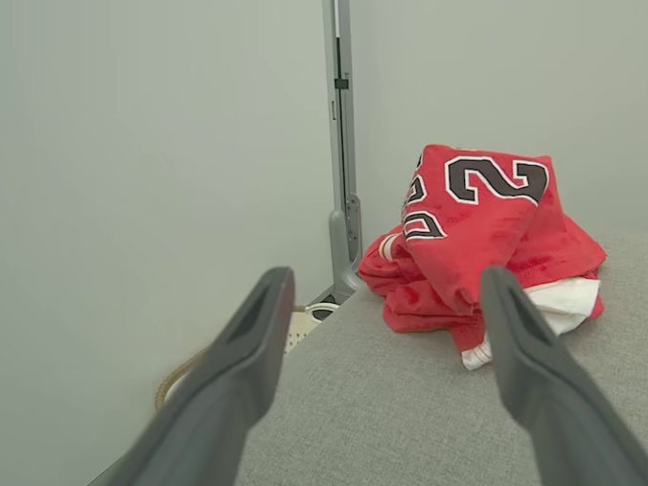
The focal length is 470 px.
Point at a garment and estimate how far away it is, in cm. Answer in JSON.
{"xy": [484, 219], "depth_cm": 32.1}
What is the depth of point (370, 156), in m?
1.018
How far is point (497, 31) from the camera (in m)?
0.796
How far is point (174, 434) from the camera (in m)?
0.064
